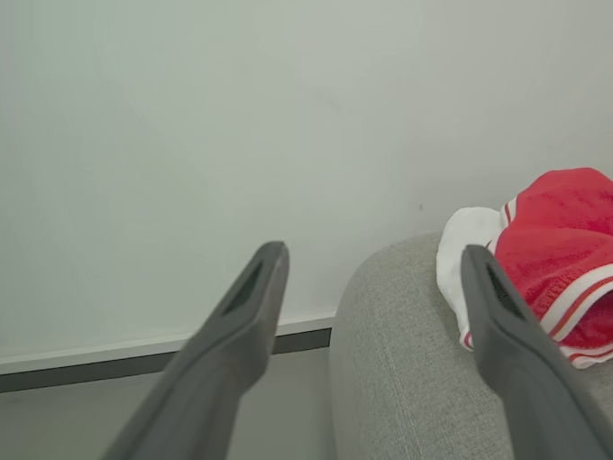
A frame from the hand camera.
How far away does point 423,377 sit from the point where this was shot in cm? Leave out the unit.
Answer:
28.8
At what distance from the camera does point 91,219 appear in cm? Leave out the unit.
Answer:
66.8
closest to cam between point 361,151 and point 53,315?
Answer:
point 361,151
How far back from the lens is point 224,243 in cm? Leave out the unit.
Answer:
69.3
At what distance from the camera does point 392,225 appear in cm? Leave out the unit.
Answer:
68.9
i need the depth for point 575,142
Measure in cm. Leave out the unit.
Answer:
62.9
